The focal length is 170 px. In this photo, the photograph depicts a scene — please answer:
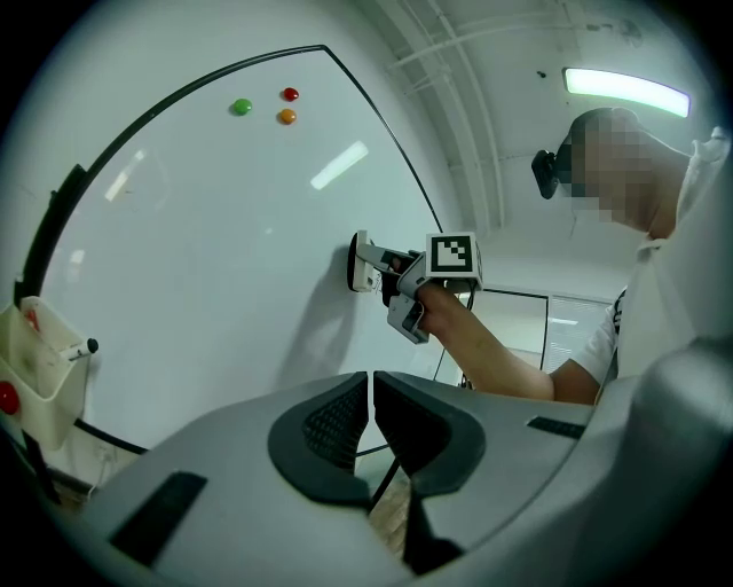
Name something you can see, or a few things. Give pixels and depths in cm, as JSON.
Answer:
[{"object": "eraser", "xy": [362, 263], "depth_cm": 29.7}]

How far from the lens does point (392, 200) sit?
433mm

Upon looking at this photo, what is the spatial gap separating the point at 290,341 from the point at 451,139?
8.162ft

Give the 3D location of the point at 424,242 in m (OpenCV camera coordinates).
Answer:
(0.189, -0.168, 0.579)

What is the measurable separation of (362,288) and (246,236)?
200mm

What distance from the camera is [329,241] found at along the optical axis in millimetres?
309

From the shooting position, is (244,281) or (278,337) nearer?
(244,281)

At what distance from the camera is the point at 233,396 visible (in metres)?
0.198

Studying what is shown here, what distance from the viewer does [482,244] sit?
229.6cm

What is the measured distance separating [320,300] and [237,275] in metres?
0.143

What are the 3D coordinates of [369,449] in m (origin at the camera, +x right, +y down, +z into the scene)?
(-0.003, 0.543, 0.465)

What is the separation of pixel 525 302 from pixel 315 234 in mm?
3332

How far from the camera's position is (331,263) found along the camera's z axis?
12.49 inches

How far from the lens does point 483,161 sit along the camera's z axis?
1.581m

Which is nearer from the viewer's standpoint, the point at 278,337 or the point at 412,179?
the point at 278,337

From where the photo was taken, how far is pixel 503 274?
201.7cm

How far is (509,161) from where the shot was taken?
143.0 centimetres

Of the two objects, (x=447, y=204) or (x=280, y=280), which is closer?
(x=280, y=280)
